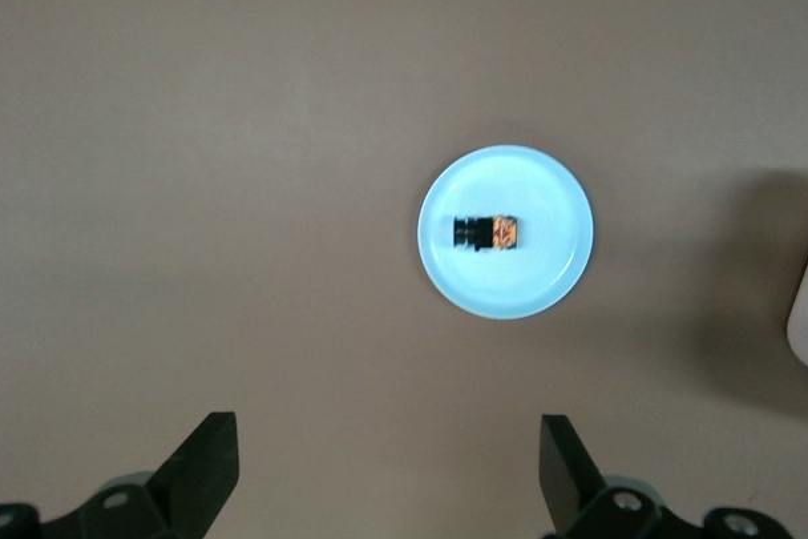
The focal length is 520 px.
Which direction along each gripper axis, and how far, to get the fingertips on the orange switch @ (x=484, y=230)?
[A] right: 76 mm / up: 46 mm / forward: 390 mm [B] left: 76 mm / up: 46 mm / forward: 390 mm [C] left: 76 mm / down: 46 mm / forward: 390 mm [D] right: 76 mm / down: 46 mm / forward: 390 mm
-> A
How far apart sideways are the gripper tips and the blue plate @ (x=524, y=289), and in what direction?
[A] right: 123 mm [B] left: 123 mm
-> A
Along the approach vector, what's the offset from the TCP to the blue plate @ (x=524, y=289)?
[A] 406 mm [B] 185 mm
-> A
